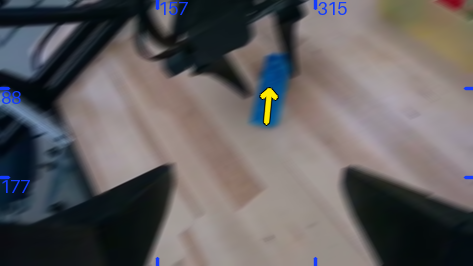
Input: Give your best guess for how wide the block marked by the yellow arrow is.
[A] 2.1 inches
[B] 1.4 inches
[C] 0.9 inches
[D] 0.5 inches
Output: [B] 1.4 inches
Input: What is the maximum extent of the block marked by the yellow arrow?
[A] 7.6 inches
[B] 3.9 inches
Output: [B] 3.9 inches
